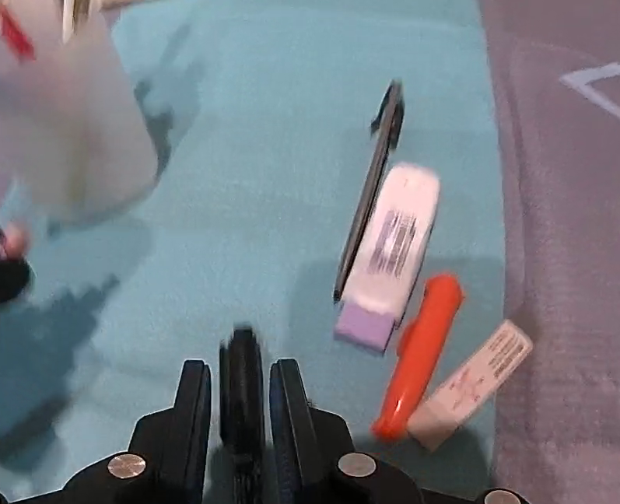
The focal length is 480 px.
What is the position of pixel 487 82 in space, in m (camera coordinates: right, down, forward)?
(0.104, -0.096, 0.251)

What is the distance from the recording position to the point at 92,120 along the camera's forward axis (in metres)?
0.167

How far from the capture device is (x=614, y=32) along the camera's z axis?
0.284 meters

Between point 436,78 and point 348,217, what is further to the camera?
point 436,78

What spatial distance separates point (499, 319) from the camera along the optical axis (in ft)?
0.592

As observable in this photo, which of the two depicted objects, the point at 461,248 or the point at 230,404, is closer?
the point at 230,404

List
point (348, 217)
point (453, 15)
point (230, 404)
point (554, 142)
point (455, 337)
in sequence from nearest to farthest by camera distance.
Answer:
point (230, 404) → point (455, 337) → point (348, 217) → point (554, 142) → point (453, 15)

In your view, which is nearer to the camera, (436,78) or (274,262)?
(274,262)

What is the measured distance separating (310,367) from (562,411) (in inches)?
3.96

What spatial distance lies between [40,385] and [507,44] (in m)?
0.320

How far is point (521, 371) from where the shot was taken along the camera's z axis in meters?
0.169

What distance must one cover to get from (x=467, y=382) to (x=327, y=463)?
9.2 cm

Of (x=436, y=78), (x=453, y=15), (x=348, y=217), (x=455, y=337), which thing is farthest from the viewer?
(x=453, y=15)

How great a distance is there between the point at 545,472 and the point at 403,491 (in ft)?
0.359

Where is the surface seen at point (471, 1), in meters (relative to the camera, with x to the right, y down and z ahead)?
(0.122, -0.176, 0.296)

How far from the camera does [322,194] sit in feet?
0.699

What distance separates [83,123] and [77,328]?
3.34 inches

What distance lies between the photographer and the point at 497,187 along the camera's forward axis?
0.213m

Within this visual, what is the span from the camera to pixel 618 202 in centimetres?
20.8

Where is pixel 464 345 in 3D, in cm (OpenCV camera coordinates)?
(6.0, 3.5, 17.5)

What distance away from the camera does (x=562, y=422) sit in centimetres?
15.7

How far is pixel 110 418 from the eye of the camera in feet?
0.532

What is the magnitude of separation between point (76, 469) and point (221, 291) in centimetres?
9.2
